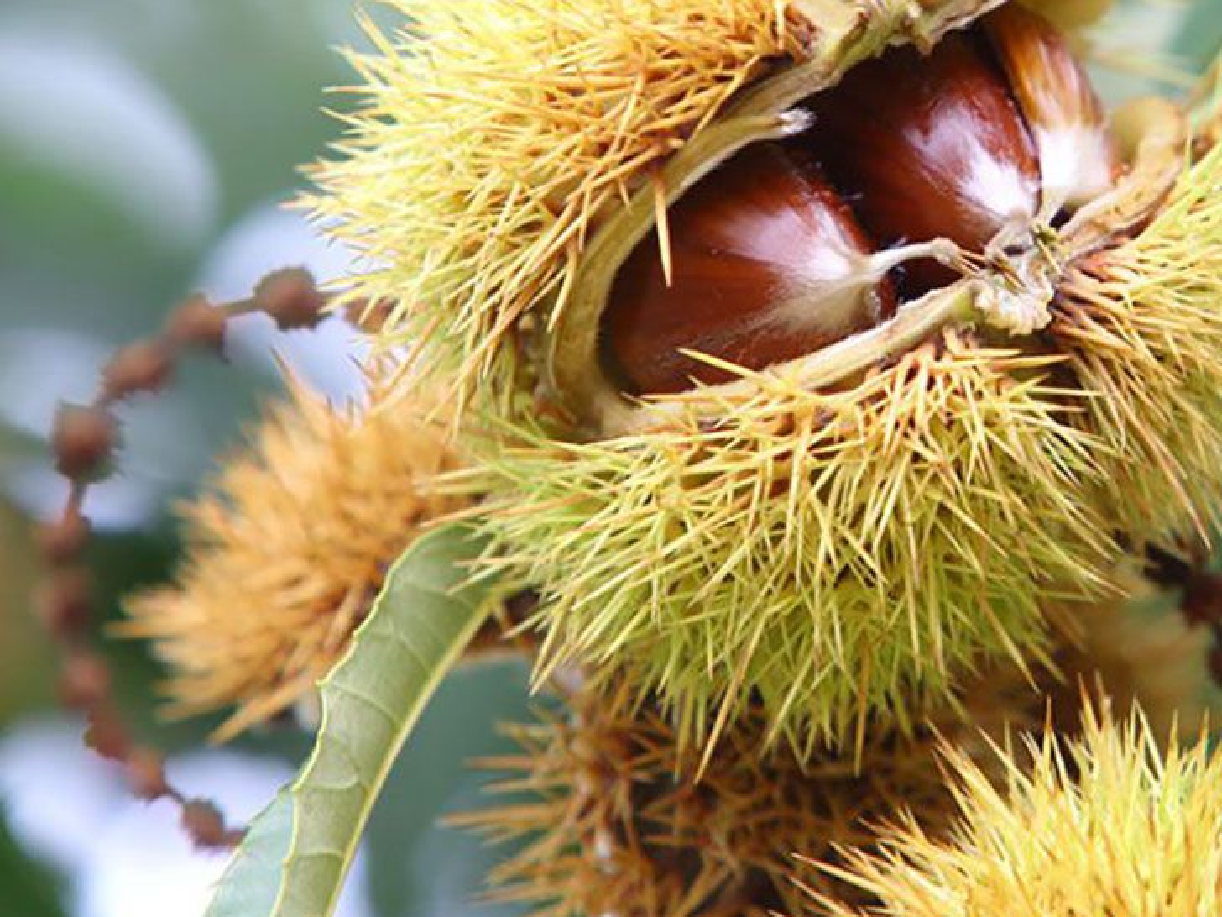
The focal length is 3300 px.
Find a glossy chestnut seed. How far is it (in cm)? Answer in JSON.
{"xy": [744, 277], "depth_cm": 26.6}
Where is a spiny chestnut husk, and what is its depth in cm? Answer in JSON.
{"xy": [836, 220], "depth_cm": 27.1}
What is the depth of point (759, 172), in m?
0.273
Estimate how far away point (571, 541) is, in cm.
25.9
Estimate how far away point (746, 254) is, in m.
0.267
